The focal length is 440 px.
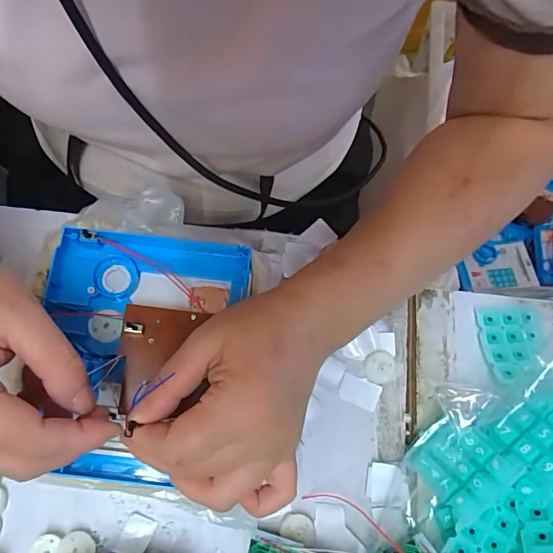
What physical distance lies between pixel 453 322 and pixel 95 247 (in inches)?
10.53

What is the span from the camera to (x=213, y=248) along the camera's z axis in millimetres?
319

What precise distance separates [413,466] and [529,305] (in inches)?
6.22

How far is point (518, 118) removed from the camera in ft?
0.971

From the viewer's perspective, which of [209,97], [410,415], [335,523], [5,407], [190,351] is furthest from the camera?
[410,415]

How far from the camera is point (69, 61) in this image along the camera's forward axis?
0.762 feet

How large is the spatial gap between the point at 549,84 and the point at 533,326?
16.1 cm

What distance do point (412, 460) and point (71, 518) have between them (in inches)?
9.25

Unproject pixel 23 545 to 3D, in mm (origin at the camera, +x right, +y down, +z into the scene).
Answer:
(-169, 179, 260)

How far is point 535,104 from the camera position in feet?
0.955

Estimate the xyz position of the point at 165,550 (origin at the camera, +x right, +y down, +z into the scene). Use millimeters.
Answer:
(-75, 184, 271)

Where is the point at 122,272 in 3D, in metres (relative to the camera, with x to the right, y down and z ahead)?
(-0.111, -0.003, 0.308)

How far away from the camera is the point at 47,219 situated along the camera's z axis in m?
0.341

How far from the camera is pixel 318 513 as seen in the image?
0.947 ft

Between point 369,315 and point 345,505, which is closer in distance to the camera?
point 369,315

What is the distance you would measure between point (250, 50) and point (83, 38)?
0.270ft

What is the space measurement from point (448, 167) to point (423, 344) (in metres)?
0.124

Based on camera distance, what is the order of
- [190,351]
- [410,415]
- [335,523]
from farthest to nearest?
[410,415] → [335,523] → [190,351]

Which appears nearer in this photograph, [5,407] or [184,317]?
[5,407]

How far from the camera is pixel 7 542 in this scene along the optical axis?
0.852ft

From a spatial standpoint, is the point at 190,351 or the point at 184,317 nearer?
the point at 190,351

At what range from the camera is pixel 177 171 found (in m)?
0.367

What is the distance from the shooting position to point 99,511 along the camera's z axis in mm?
275
